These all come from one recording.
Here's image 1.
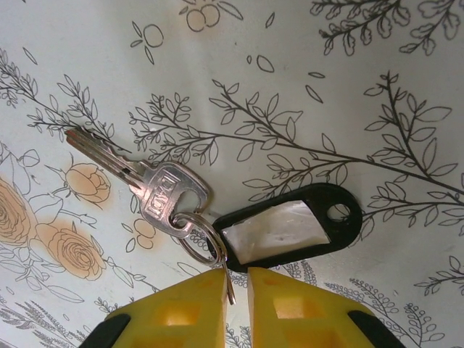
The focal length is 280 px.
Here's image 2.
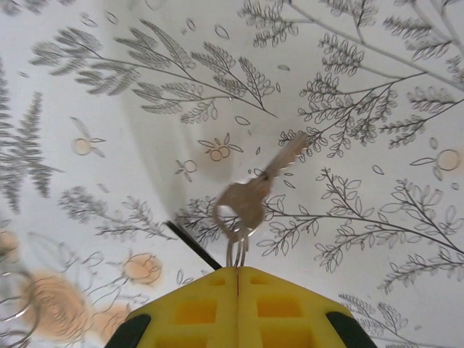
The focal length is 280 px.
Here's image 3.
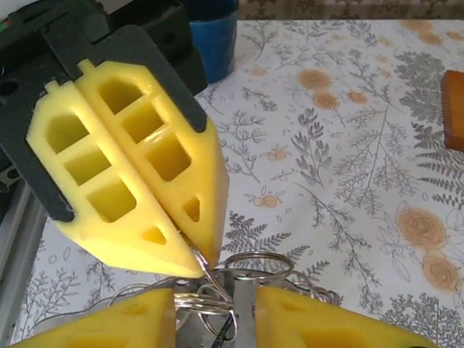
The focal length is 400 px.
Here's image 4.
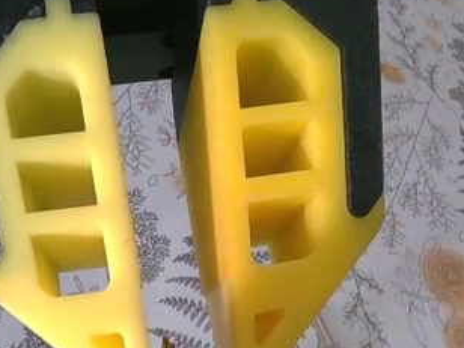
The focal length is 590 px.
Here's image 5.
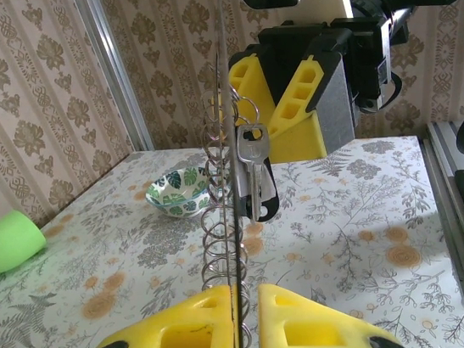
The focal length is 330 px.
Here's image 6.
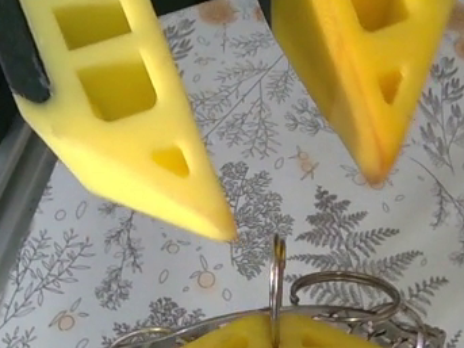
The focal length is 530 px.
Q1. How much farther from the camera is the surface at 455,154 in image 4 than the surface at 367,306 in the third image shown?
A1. 145 millimetres

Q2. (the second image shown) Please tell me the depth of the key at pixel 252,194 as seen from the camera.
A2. 127 millimetres

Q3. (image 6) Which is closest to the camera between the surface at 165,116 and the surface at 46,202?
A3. the surface at 165,116

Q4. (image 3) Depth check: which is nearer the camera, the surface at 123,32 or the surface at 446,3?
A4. the surface at 123,32

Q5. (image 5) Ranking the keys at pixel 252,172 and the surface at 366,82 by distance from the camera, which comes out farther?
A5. the surface at 366,82

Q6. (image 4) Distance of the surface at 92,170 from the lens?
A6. 88 millimetres

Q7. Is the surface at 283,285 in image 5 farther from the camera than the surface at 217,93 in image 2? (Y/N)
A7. Y

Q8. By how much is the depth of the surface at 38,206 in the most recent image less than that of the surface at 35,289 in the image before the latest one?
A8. 196 millimetres

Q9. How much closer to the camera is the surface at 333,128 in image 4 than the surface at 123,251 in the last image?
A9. 199 millimetres

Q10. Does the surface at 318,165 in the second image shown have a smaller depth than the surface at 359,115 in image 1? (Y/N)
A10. N

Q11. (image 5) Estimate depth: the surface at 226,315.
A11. 72 millimetres

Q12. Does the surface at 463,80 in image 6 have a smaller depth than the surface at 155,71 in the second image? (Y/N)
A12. N

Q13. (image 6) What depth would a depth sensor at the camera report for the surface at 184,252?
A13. 295 millimetres

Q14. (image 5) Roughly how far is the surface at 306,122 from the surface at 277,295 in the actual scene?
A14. 117 millimetres

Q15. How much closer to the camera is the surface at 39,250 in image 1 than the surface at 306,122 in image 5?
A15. 53 millimetres

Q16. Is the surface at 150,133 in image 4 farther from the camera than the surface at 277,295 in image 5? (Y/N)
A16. Y

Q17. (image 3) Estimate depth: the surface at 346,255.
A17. 324 millimetres

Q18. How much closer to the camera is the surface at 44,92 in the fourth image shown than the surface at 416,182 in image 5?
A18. 432 millimetres

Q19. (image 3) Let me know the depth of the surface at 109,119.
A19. 107 millimetres

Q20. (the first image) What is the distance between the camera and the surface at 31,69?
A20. 89 millimetres

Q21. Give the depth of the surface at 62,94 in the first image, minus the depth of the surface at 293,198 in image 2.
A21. -36 millimetres

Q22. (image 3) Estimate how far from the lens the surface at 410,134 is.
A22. 421 millimetres

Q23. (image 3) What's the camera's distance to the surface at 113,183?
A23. 104 millimetres

